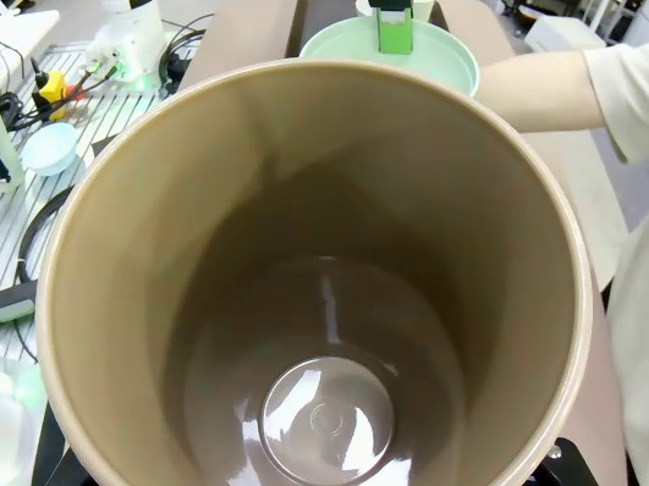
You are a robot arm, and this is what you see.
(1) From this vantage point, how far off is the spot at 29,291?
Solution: Somewhere near 0.54 meters.
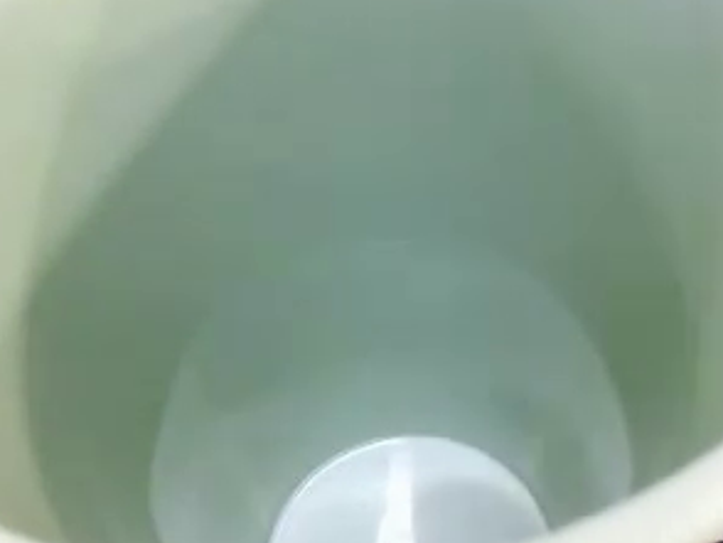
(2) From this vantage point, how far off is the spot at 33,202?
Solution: Somewhere near 0.11 meters.
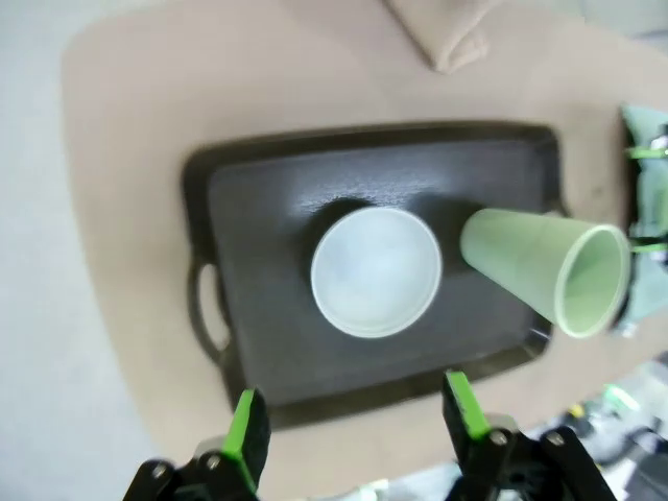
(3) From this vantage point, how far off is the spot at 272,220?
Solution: Somewhere near 0.34 meters.
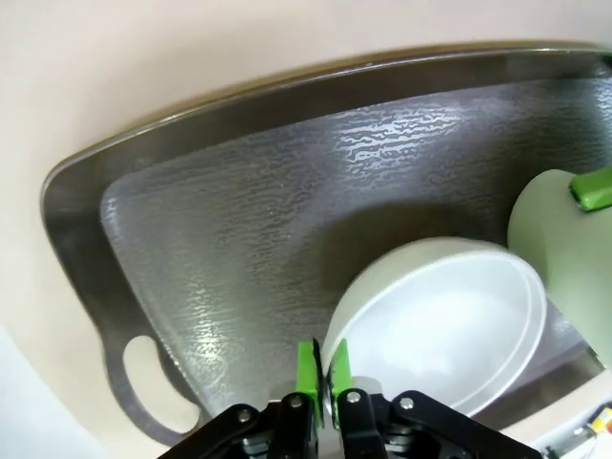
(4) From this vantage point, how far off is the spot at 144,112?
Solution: Somewhere near 0.13 meters.
